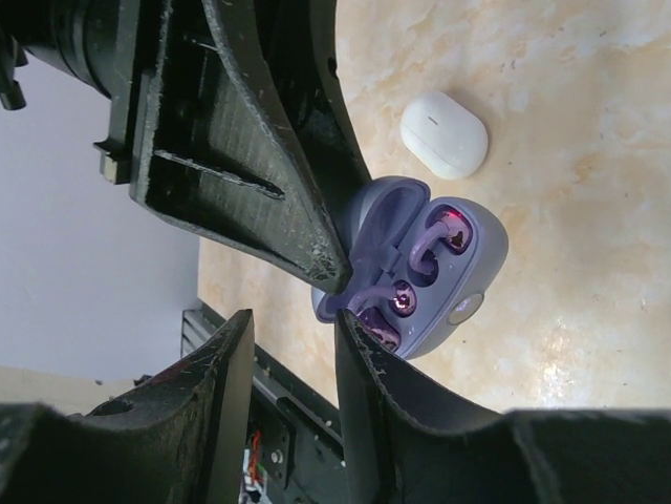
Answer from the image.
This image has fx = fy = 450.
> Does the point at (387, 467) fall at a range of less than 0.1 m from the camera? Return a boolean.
true
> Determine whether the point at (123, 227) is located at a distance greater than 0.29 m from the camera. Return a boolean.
true
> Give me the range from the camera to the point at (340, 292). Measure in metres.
0.151 m
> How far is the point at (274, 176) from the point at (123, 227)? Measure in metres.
0.637 m
